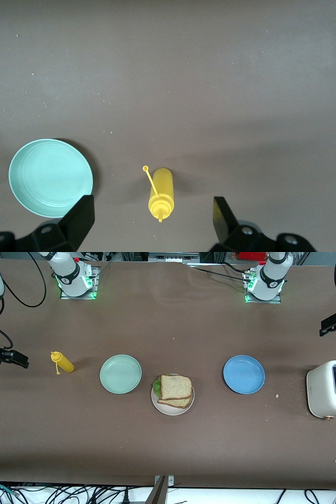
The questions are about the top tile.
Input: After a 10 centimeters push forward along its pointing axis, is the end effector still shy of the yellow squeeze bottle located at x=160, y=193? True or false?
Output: true
